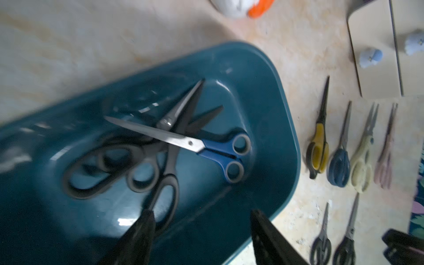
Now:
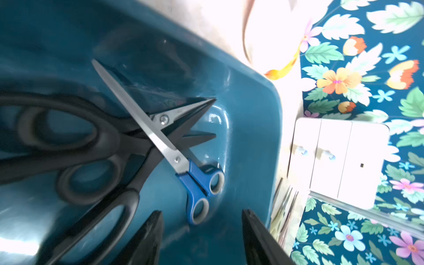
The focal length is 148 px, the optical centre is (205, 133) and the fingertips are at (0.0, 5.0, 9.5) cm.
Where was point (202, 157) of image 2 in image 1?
[219, 130]
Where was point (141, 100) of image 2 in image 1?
[149, 117]
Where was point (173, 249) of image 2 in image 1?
[222, 204]
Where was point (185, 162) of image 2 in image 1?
[198, 142]
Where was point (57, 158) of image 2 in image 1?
[118, 173]
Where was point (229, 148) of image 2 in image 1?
[242, 110]
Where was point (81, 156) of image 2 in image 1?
[127, 168]
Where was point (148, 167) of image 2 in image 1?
[172, 157]
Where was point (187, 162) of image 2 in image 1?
[200, 142]
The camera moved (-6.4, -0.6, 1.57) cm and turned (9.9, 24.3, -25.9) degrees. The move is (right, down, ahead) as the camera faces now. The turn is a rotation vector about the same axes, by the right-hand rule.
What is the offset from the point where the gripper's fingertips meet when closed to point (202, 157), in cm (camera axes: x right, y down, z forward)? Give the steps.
Match in image 1: (219, 130)
Lens distortion: small
With the camera's turn undone = (219, 130) rotated by (-9.9, -24.3, 25.9) degrees = (150, 148)
Shift in x = 150 − 202 = -52 px
Pixels from centre = 150 − 205 = -55 px
Depth = (focal length × move right − pixels from centre × move ahead) / shift = (148 × (-6.4) − (-55) × 1.57) / (-52) = (-947.2 − (-86.35)) / (-52) = -860.85 / (-52) = 16.6 cm
Right of the camera = (x − centre x) × depth / focal length = (202 − 205) × 16.6 / 148 = -0.3 cm
Down from the camera = (y − centre y) × depth / focal length = (157 − 133) × 16.6 / 148 = 2.7 cm
From the fingertips = (right, down, depth) − fingertips = (-0.3, 2.7, 16.6) − (0.0, 5.0, 9.5) = (-0.3, -2.3, 7.1) cm
Would closing now pinch that exact spot? no
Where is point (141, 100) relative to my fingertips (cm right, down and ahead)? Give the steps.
Match in image 1: (149, 117)
Lens distortion: small
With the camera's turn undone = (149, 117) rotated by (-9.9, -24.3, 25.9) degrees = (74, 96)
Shift in x = 74 − 141 = -67 px
Pixels from centre = 74 − 205 = -131 px
Depth = (focal length × move right − pixels from centre × move ahead) / shift = (148 × (-6.4) − (-131) × 1.57) / (-67) = (-947.2 − (-205.67)) / (-67) = -741.53 / (-67) = 11.1 cm
Right of the camera ≈ -4.8 cm
Down from the camera ≈ -2.3 cm
From the fingertips = (right, down, depth) − fingertips = (-4.8, -2.3, 11.1) − (0.0, 5.0, 9.5) = (-4.8, -7.3, 1.6) cm
Would closing now pinch that exact spot? no
